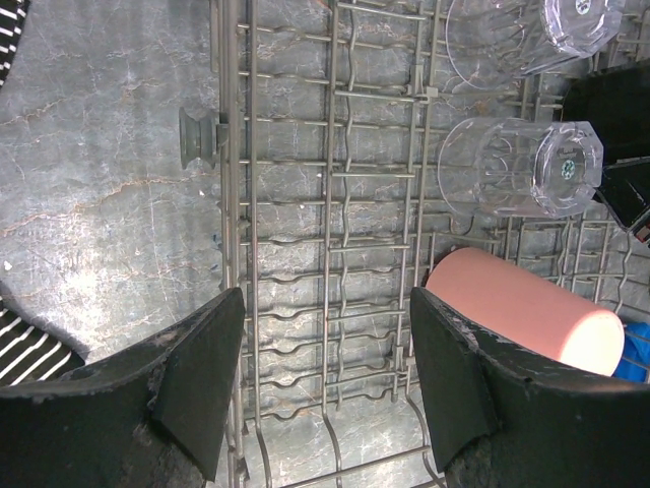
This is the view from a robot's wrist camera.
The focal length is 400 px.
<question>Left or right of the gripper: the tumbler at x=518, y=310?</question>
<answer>right</answer>
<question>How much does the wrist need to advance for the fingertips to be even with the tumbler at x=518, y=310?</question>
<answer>56 mm</answer>
